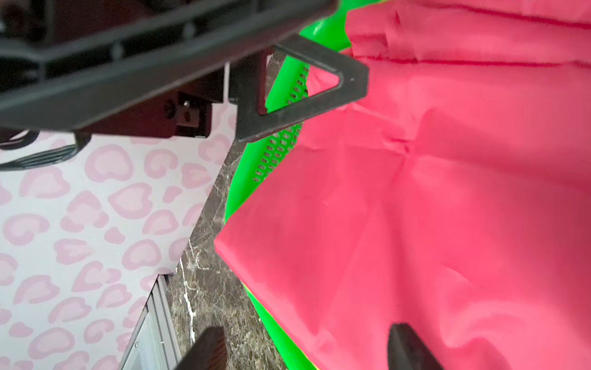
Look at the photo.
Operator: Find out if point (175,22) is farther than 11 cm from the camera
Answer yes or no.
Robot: no
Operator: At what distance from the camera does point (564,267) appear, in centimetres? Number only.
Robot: 11.8
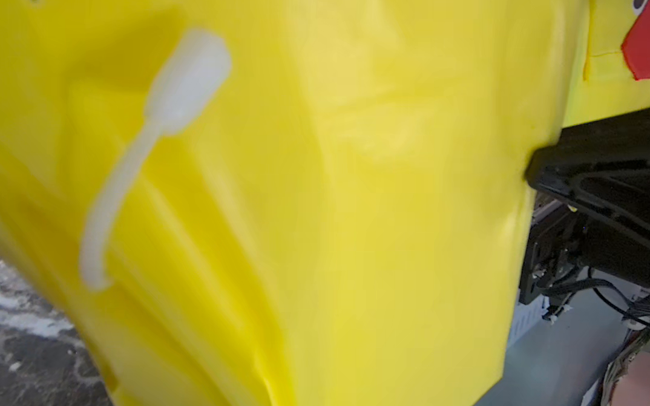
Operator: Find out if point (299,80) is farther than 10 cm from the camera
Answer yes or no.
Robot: no
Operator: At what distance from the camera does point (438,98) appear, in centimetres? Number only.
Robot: 11.2
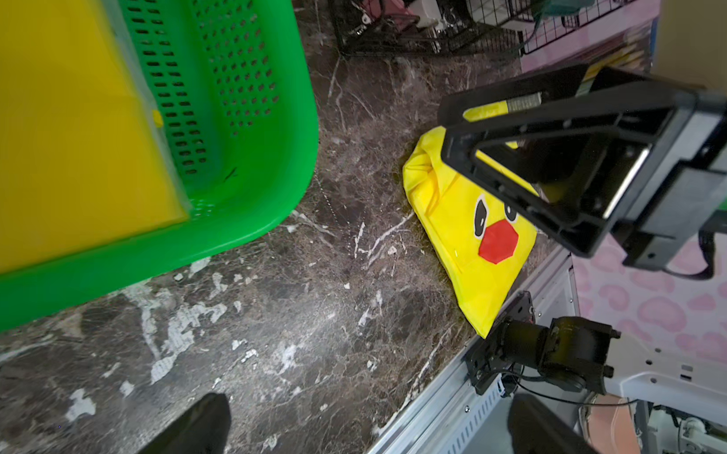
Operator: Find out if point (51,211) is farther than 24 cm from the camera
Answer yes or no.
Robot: no
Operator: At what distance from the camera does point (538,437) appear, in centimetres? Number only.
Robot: 8.0
